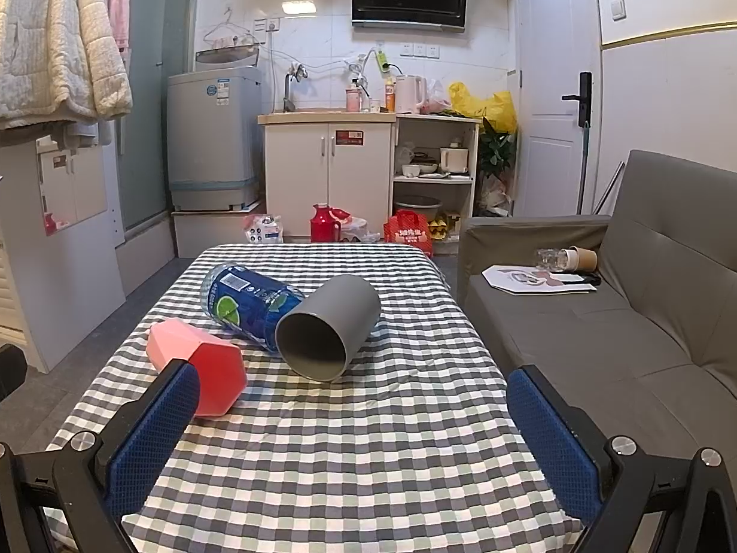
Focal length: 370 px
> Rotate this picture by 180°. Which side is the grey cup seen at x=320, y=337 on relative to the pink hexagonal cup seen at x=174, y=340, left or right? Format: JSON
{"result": "left"}
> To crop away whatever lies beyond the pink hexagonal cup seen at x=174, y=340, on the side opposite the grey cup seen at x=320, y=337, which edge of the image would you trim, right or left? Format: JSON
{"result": "left"}
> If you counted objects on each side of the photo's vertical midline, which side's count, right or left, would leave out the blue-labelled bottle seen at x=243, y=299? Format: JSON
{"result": "right"}
